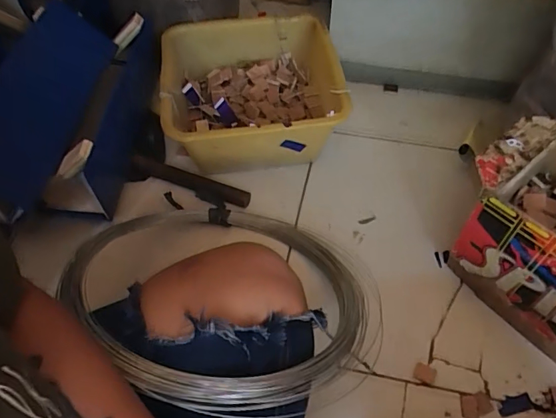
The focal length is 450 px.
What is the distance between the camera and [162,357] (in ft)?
1.29

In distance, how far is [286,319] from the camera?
0.44m

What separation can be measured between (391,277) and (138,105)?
19.01 inches

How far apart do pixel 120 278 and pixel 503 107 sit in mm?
686

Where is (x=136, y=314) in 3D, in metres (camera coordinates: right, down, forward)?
(-0.133, 0.099, 0.420)

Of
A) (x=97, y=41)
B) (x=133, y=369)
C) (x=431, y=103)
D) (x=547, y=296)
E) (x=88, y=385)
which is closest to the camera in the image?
(x=88, y=385)

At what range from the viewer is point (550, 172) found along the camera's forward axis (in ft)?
1.89

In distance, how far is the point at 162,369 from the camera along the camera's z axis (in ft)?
1.28

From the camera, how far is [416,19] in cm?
69.4

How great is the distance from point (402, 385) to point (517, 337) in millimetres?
164

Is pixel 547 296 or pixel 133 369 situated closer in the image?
pixel 133 369

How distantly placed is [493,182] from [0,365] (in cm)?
46.7

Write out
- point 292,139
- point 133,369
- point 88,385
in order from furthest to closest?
1. point 292,139
2. point 133,369
3. point 88,385

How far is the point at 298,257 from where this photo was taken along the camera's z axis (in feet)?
2.07

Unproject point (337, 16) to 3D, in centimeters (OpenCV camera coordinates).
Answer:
(9.4, -30.3, 71.2)

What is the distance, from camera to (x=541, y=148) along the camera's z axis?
0.52 metres

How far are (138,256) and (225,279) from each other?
270 millimetres

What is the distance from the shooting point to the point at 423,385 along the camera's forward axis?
52.7 centimetres

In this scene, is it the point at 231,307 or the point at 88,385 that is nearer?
the point at 88,385

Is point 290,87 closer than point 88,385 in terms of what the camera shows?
No

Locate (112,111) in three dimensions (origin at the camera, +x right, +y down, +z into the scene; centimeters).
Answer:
(-26.7, -15.7, 72.4)

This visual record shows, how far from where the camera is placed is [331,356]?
17.40 inches

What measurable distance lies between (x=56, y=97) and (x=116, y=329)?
45.0 cm
